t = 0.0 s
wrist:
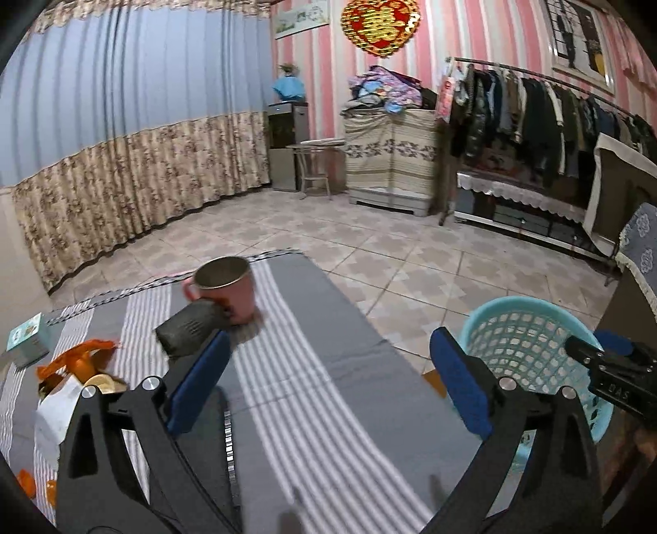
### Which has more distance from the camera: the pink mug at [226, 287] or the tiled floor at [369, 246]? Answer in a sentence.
The tiled floor sits farther back.

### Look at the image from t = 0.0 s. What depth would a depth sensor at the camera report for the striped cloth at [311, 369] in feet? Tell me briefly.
Depth: 0.8 ft.

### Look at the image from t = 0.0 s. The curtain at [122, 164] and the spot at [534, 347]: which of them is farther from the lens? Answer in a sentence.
The curtain at [122, 164] is further away.

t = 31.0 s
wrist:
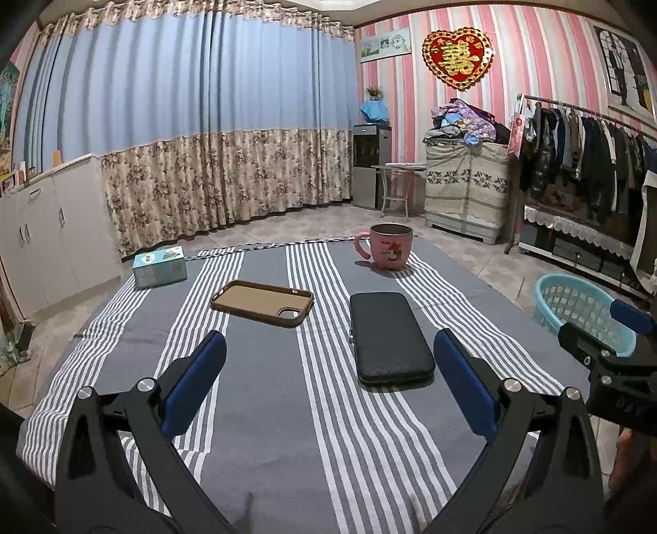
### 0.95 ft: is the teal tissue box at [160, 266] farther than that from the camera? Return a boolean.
True

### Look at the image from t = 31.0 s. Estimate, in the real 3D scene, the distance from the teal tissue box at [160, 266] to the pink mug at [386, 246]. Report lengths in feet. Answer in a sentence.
The distance is about 1.4 ft.

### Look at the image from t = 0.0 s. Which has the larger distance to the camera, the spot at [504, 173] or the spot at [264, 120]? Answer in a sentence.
The spot at [264, 120] is the farther one.

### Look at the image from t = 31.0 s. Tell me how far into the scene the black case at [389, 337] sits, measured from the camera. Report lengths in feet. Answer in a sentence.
The camera is 0.9 ft from the black case at [389, 337].

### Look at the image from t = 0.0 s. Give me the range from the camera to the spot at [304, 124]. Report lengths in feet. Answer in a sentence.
It's roughly 8.3 ft from the lens.

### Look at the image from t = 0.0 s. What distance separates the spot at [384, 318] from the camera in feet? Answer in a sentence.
The camera is 3.2 ft from the spot at [384, 318].

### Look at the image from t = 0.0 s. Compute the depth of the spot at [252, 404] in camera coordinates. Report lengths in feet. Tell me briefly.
Estimated at 0.7 ft.

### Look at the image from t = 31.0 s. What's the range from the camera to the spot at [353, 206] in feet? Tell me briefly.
About 10.2 ft.

